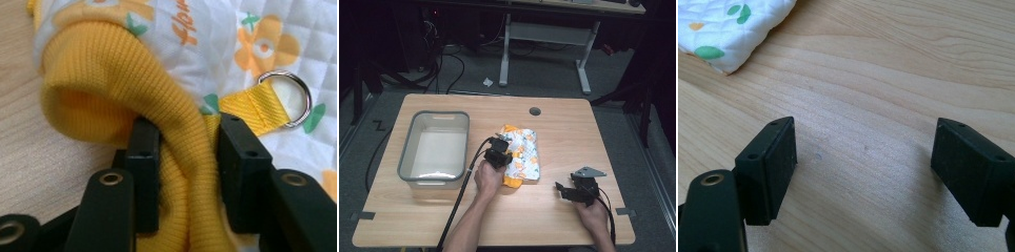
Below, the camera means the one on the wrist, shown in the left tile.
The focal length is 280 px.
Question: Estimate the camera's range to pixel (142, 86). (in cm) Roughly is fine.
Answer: 8 centimeters

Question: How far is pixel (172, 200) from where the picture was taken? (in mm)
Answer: 84 millimeters

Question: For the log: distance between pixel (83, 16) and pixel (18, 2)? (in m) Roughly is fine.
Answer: 0.09 meters

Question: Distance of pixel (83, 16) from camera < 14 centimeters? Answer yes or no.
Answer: yes

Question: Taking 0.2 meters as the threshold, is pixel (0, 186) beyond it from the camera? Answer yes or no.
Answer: no

